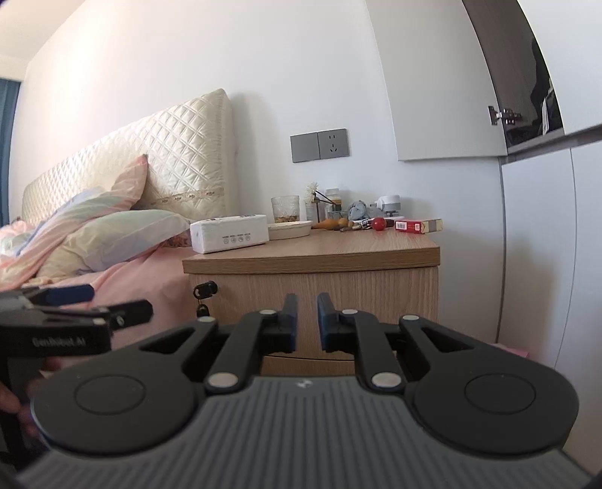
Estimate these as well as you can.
quick q: the spot at pixel (x=517, y=317) under 0.46 m from the cam? Answer yes or no.
no
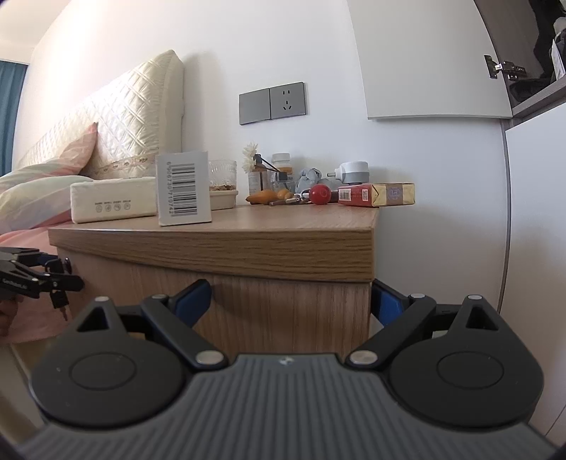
quick q: the spot at pixel (x=294, y=34) under 1 m from the cam? Answer yes or no.
yes
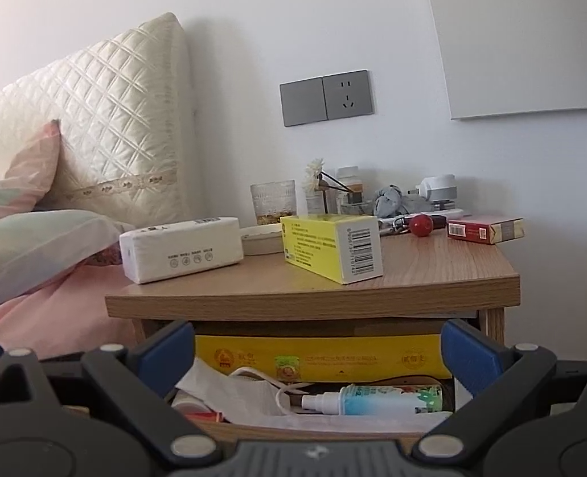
quick q: the spot at pixel (x=383, y=397) under 0.2 m from the cam? Answer yes or no.
no
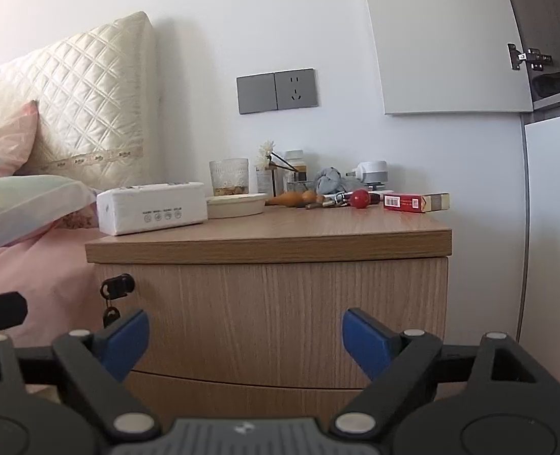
quick q: the spot at pixel (x=388, y=255) under 0.17 m from the cam? Answer yes or no.
no
